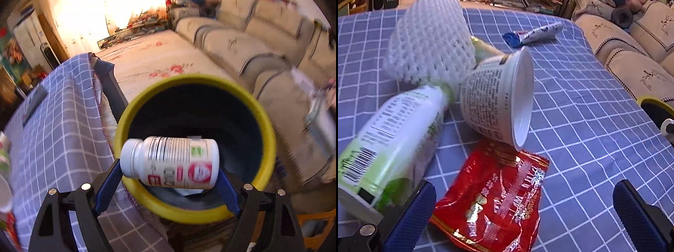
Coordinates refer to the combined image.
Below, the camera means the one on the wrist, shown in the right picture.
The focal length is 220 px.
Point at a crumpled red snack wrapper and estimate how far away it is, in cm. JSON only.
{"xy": [495, 203], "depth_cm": 16.0}
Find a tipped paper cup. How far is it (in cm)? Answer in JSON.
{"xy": [499, 99], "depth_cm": 17.0}
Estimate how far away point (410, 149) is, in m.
0.13
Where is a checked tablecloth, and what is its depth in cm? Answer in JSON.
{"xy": [595, 139], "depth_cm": 25.9}
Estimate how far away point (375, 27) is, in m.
0.28
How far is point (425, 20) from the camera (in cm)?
19.0
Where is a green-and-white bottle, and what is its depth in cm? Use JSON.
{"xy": [389, 145], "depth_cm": 11.6}
